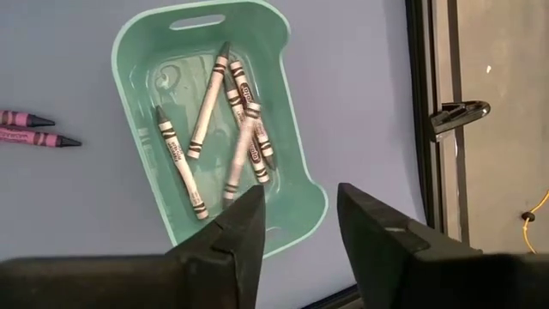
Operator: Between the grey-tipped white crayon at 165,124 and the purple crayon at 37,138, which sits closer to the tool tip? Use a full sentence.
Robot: Comparing the grey-tipped white crayon at 165,124 with the purple crayon at 37,138, the fingertips are nearer to the grey-tipped white crayon.
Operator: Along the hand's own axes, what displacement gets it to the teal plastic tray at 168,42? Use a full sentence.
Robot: Relative to the gripper's fingertips, the teal plastic tray is positioned 7.9 cm left, 5.9 cm up and 10.2 cm forward.
